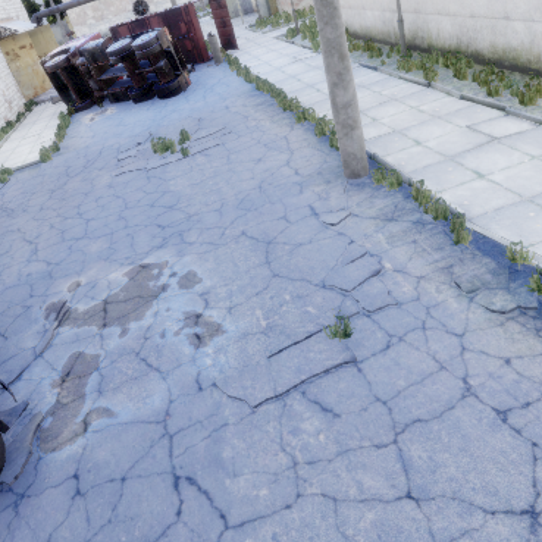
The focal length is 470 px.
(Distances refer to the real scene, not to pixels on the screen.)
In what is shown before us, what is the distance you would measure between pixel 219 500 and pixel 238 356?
1.85 meters

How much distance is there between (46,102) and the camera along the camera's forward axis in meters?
27.9

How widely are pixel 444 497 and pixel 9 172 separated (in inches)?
662

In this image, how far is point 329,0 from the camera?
7.59m

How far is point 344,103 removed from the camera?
8.64 m

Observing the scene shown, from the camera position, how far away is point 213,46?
22.6 meters

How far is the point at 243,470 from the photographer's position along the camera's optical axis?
515 cm

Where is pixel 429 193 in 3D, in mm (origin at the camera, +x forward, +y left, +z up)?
(8082, -2615, 1354)

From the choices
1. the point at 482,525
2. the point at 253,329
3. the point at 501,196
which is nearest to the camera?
the point at 482,525

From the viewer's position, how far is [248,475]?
16.7ft

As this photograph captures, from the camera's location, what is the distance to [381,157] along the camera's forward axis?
32.0 feet

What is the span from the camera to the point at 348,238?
315 inches

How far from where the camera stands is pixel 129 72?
782 inches

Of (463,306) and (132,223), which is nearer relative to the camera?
(463,306)

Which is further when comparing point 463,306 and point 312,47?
point 312,47

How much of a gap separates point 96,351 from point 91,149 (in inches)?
450

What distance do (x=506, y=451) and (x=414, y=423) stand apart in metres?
0.79

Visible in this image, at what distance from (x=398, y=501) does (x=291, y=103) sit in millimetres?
11674

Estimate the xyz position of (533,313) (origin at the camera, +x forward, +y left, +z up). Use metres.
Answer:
(5.95, -3.01, -0.43)

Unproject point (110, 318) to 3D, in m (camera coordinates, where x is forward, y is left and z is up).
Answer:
(7.74, 2.68, -0.75)

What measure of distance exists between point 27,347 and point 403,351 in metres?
5.80

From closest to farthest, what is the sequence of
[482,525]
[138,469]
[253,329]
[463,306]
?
1. [482,525]
2. [138,469]
3. [463,306]
4. [253,329]

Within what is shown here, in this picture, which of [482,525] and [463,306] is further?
[463,306]
